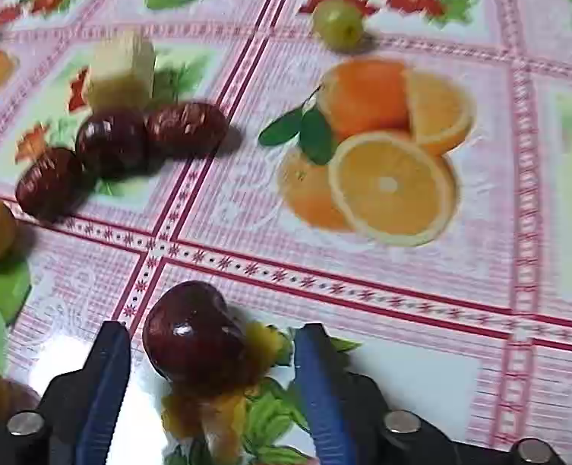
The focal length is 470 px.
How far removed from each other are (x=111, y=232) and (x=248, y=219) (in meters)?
0.051

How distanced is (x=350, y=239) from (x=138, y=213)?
7.8 cm

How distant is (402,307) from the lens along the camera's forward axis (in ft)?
0.453

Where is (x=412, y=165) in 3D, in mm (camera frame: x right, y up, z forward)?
(46, 24, 164)

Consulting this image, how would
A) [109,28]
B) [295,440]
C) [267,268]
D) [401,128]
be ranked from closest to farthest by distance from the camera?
[295,440], [267,268], [401,128], [109,28]

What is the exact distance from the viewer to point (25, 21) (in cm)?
26.4

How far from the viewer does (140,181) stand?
0.575ft

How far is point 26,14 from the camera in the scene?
269 mm

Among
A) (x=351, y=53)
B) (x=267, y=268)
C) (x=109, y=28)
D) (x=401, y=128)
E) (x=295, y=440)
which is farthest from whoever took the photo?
(x=109, y=28)

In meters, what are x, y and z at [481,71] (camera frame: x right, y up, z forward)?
(0.088, 0.068, 0.184)

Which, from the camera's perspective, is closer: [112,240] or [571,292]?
[571,292]

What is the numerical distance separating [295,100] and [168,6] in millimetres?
114

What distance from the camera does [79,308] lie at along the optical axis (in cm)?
14.9

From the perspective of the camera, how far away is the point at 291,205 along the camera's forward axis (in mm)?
162

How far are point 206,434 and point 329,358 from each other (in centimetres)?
4.8

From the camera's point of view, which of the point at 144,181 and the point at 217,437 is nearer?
the point at 217,437

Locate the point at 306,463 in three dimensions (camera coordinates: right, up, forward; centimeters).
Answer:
(0.7, -6.3, 11.6)

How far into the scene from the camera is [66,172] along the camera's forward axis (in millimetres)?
165

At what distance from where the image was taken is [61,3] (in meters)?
0.266

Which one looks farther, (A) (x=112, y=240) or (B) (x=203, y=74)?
(B) (x=203, y=74)

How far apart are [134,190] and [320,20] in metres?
0.109

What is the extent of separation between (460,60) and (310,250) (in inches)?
4.47

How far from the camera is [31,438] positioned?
0.226ft
